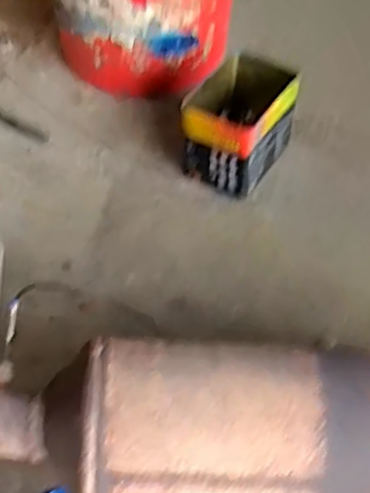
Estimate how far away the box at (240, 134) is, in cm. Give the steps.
Opposite edges: (242, 52), (242, 198)
Actual size ~ 18.8 cm
Size in pixels = 198 - 52 = 146 px
Focal length ~ 650 px
Distance = focal length * actual size / size in pixels = 650 * 18.8 / 146 = 83.7 cm
